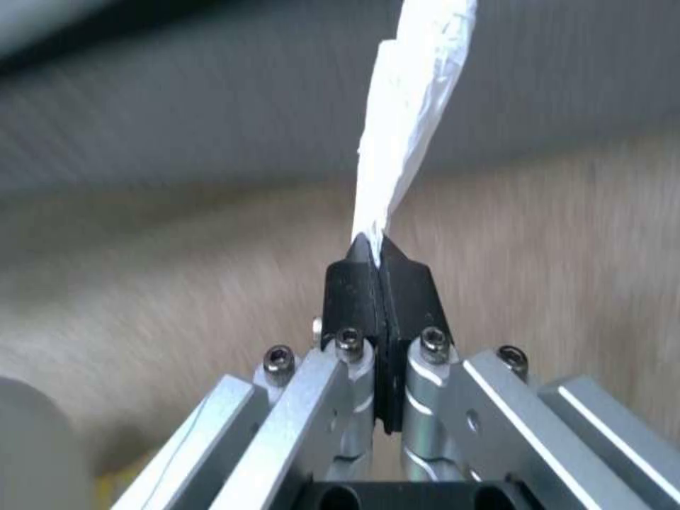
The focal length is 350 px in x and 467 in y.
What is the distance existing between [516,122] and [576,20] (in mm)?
77

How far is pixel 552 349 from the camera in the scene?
0.362 metres

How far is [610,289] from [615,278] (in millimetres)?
11

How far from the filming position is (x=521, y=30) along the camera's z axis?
0.265 m

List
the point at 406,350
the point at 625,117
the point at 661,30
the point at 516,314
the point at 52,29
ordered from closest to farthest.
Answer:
1. the point at 406,350
2. the point at 52,29
3. the point at 661,30
4. the point at 625,117
5. the point at 516,314

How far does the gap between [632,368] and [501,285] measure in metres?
0.133

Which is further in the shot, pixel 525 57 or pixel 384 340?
pixel 525 57

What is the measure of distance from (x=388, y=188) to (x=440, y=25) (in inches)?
1.96

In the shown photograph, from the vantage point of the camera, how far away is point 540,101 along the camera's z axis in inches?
11.86

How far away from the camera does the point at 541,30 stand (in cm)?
26.3

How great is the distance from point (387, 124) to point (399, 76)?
15 millimetres

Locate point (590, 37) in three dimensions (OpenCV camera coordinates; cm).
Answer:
(19.2, -12.7, 26.2)

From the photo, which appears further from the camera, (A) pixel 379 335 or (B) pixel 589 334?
(B) pixel 589 334

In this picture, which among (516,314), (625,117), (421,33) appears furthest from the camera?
(516,314)

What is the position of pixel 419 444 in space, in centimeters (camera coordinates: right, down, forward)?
(2.2, 3.9, 9.5)

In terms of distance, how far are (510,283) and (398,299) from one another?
33.5cm

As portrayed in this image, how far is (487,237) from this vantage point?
40.1cm

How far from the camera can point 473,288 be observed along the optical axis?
15.56 inches

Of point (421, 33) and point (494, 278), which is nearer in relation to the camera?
point (421, 33)

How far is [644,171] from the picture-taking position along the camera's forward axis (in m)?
0.368

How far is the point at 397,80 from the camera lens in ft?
0.427

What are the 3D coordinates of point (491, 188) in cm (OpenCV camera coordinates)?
(17.9, -6.0, 40.5)

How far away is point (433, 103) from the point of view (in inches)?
5.06
